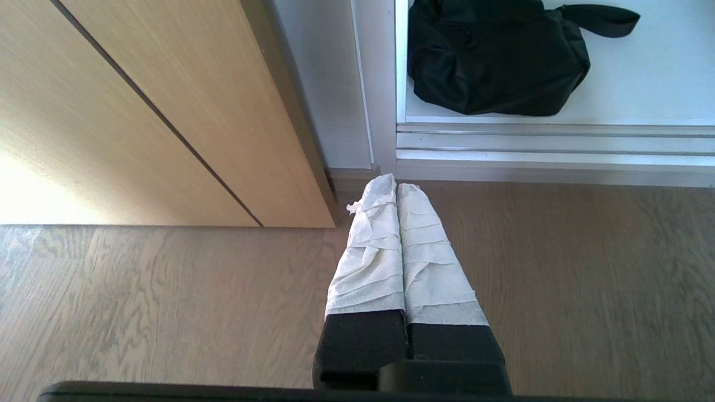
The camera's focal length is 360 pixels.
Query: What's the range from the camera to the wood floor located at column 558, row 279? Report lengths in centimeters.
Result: Estimated at 69.8 centimeters.
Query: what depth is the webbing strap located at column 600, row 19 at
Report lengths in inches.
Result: Looks like 32.6 inches.
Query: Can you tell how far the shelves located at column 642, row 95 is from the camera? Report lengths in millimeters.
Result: 762 millimeters or so.
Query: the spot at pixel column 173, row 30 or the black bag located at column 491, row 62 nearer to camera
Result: It's the spot at pixel column 173, row 30.
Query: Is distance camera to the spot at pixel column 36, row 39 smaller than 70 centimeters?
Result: yep
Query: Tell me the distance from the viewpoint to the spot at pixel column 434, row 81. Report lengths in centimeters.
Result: Approximately 72.1 centimeters.
